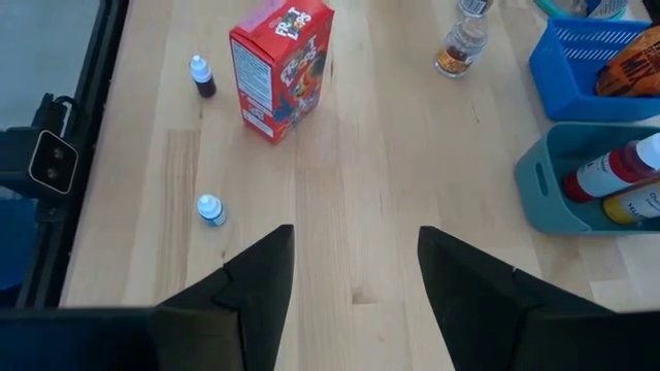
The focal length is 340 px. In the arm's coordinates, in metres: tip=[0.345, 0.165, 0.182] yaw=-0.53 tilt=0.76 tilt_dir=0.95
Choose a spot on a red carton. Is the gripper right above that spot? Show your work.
Red carton: at (278, 41)
Where the gripper would land: (320, 294)
Error right in the image: about -0.039 m
Error up in the image: about 0.156 m
Image right, in the arm's axes = (cos(yaw), sin(yaw)) = (cos(-0.53), sin(-0.53)) = (0.863, -0.506)
Image up, in the arm's axes = (-sin(yaw), cos(yaw)) = (0.506, 0.863)
Move = error right * image right + error up * image up = -0.039 * (0.863, -0.506) + 0.156 * (0.506, 0.863) = (0.045, 0.154) m
Target = tip + move = (0.345, 0.165) + (0.045, 0.154) = (0.390, 0.319) m
Length of the move = sqrt(0.045^2 + 0.154^2) = 0.160 m
Lined up (within 0.02 m)? 0.160 >= 0.02, so no
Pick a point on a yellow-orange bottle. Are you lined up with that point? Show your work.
Yellow-orange bottle: at (631, 207)
Where the gripper would land: (320, 294)
Error right in the image: about 0.303 m
Error up in the image: about 0.081 m
Image right, in the arm's axes = (cos(yaw), sin(yaw)) = (cos(-0.53), sin(-0.53)) = (0.863, -0.506)
Image up, in the arm's axes = (-sin(yaw), cos(yaw)) = (0.506, 0.863)
Move = error right * image right + error up * image up = 0.303 * (0.863, -0.506) + 0.081 * (0.506, 0.863) = (0.302, -0.083) m
Target = tip + move = (0.345, 0.165) + (0.302, -0.083) = (0.647, 0.082) m
Length of the move = sqrt(0.302^2 + (-0.083)^2) = 0.313 m
Lined up (within 0.02 m)? 0.313 >= 0.02, so no
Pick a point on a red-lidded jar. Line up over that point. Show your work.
Red-lidded jar: at (626, 166)
Where the gripper would land: (320, 294)
Error right in the image: about 0.262 m
Error up in the image: about 0.103 m
Image right, in the arm's axes = (cos(yaw), sin(yaw)) = (cos(-0.53), sin(-0.53)) = (0.863, -0.506)
Image up, in the arm's axes = (-sin(yaw), cos(yaw)) = (0.506, 0.863)
Move = error right * image right + error up * image up = 0.262 * (0.863, -0.506) + 0.103 * (0.506, 0.863) = (0.278, -0.044) m
Target = tip + move = (0.345, 0.165) + (0.278, -0.044) = (0.623, 0.121) m
Length of the move = sqrt(0.278^2 + (-0.044)^2) = 0.281 m
Already lined up (within 0.02 m)? 0.281 >= 0.02, so no
